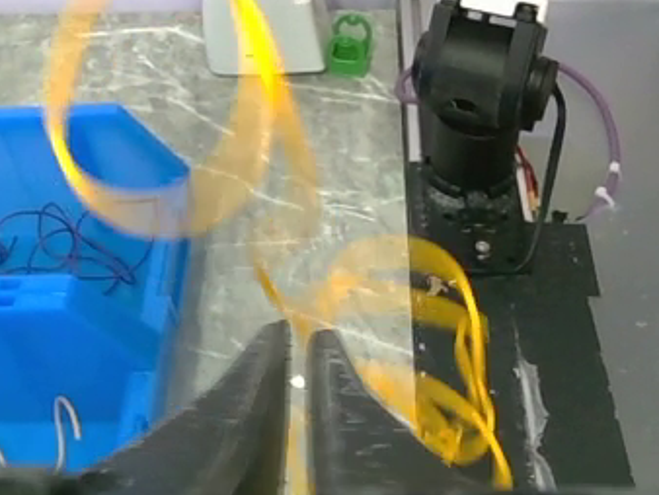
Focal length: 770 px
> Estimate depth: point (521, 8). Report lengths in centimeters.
The depth is 45.4 centimeters.
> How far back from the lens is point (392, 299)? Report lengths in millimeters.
518 millimeters from the camera.
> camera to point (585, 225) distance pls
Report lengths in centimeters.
Maybe 55.1 centimeters.
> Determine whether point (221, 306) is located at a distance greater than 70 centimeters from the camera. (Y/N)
N.
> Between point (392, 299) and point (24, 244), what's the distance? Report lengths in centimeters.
26.6 centimeters
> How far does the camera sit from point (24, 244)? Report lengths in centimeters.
About 54.6 centimeters.
